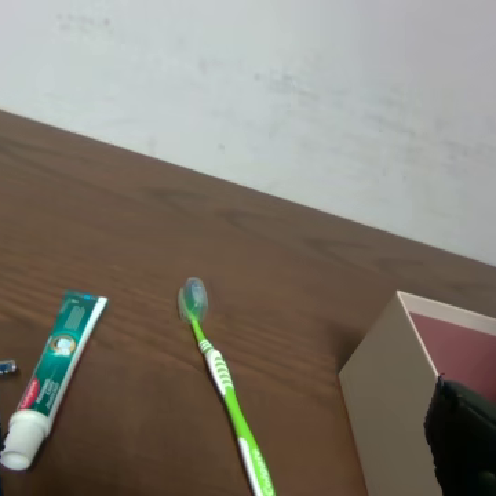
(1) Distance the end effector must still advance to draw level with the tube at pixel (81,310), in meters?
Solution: 0.200 m.
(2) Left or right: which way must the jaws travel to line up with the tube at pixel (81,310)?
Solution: Left.
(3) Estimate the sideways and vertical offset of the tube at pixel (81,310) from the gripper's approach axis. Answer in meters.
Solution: Left: 0.089 m, down: 0.110 m.
